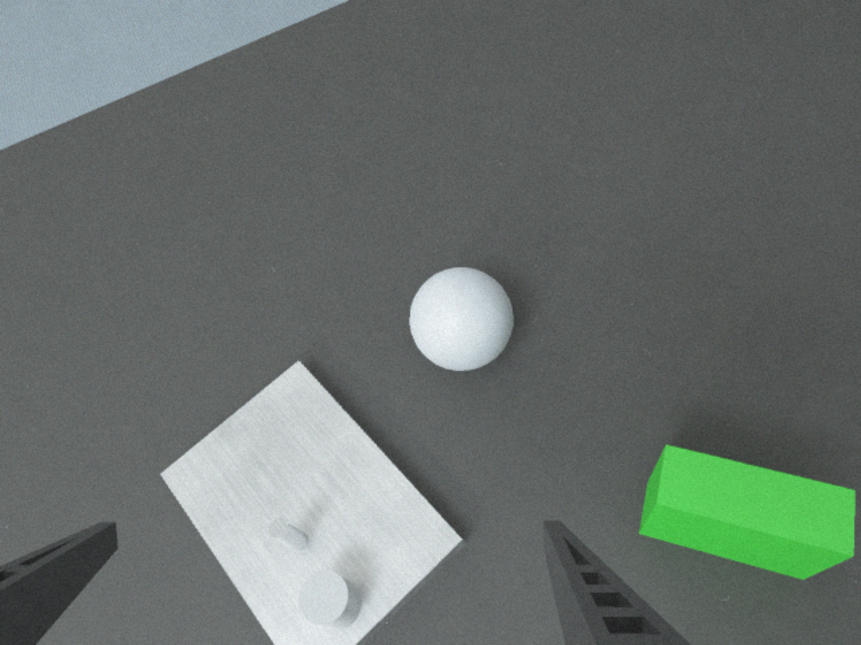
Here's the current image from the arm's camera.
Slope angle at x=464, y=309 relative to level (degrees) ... 23
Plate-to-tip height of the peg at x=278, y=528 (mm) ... 35
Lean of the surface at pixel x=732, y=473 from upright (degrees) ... 90
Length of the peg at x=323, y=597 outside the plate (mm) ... 30
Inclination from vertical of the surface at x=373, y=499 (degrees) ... 90
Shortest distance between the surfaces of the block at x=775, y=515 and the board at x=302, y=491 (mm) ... 99
